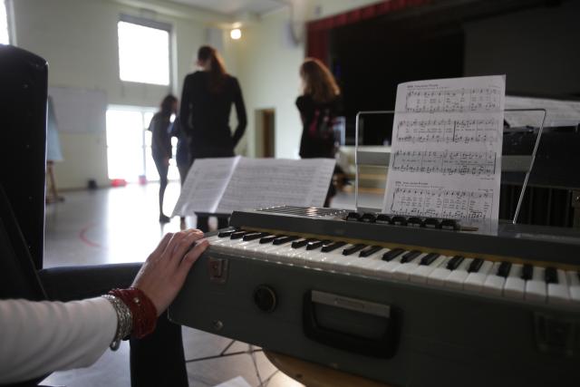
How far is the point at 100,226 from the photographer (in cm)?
466

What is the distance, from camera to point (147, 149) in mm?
9953

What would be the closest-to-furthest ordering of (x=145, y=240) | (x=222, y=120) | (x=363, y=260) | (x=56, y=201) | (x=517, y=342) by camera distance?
(x=517, y=342), (x=363, y=260), (x=222, y=120), (x=145, y=240), (x=56, y=201)

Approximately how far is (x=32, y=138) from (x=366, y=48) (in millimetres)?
9019

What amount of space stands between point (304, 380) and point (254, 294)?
0.48ft

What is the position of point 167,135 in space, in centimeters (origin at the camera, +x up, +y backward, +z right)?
(46, -332, -97)

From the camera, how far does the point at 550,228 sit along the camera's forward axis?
731 mm

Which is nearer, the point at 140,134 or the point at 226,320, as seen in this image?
the point at 226,320

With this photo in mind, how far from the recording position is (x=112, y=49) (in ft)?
30.1

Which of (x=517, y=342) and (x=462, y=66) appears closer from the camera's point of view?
(x=517, y=342)

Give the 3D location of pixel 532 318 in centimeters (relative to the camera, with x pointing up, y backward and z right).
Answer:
(-14, -47, 27)

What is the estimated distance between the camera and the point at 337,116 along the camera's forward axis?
9.86 feet

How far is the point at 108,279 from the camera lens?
96cm

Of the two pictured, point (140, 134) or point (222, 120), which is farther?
point (140, 134)

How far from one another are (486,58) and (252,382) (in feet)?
29.3

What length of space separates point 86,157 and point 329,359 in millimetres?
9600

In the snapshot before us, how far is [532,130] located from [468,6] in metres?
8.01

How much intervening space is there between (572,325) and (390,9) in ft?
27.1

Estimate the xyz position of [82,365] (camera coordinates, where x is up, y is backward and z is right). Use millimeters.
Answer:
(-238, -581, -287)

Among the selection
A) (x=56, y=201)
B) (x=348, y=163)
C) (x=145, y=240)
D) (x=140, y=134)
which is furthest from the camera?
(x=140, y=134)

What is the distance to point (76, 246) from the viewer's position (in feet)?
12.0

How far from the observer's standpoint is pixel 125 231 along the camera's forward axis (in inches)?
170

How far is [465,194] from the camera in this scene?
817 millimetres
